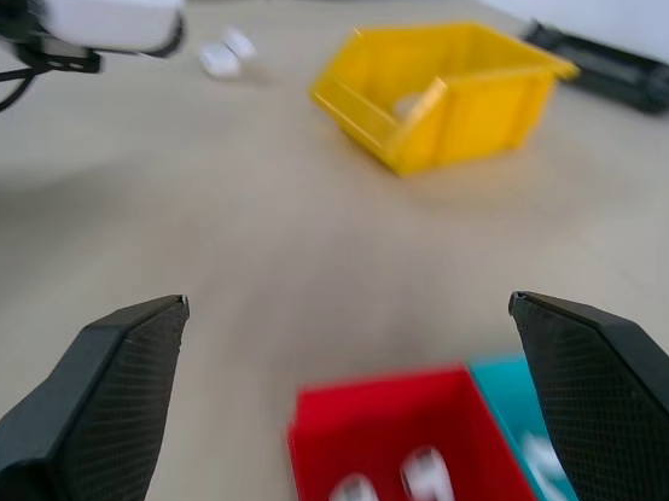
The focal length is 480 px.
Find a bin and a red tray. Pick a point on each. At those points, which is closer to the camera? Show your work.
Bin: at (429, 97), depth ≈ 33.4 cm
Red tray: at (365, 426), depth ≈ 21.0 cm
Depths: 21.0 < 33.4
Closer: red tray
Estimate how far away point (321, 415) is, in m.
0.20
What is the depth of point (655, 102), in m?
0.53
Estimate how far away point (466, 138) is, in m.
0.38
